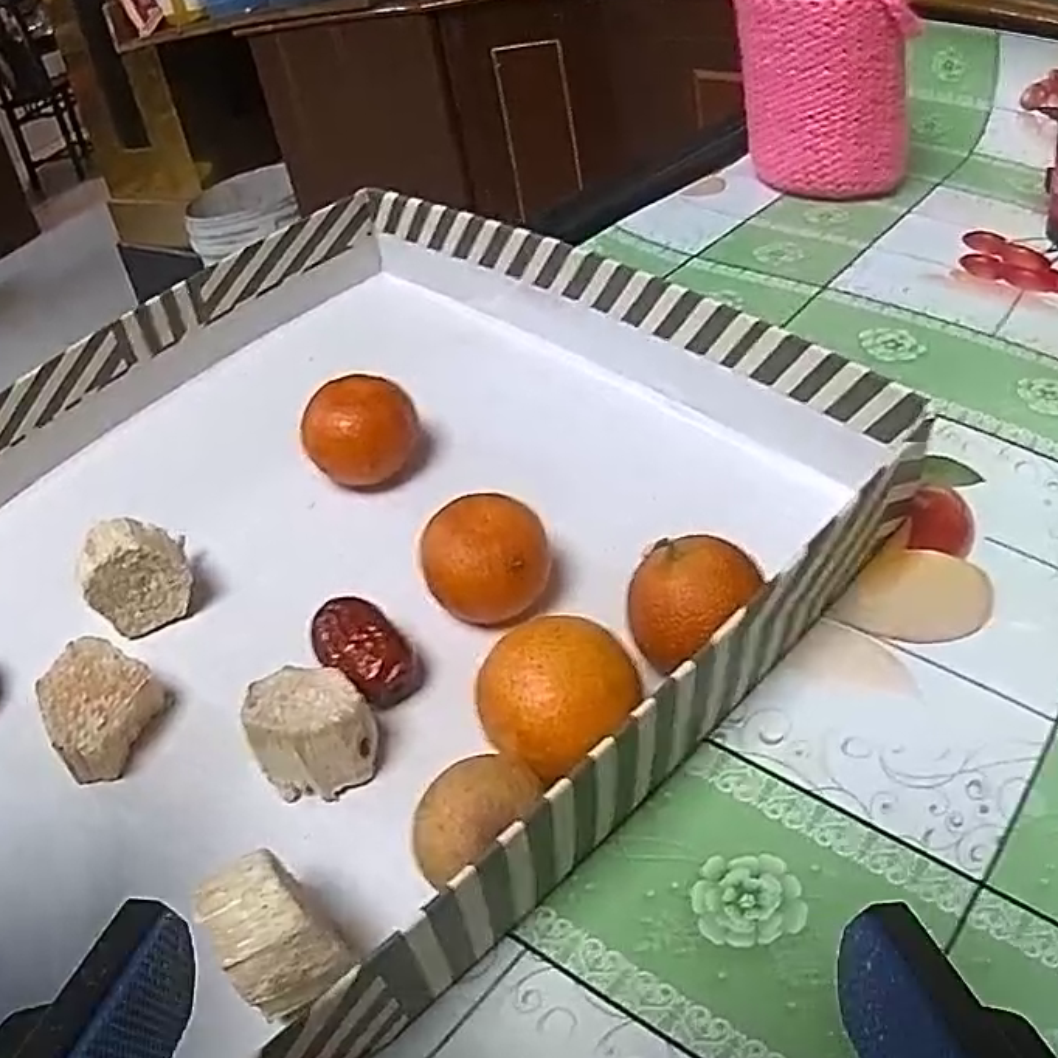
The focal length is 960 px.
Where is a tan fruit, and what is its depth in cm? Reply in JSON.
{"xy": [481, 793], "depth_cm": 16.9}
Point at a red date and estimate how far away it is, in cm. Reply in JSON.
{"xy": [360, 639], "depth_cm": 20.9}
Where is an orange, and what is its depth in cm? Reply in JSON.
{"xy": [559, 681], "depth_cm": 17.8}
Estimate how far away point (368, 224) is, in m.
0.326
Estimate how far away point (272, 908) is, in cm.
15.5
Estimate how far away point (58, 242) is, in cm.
292.9
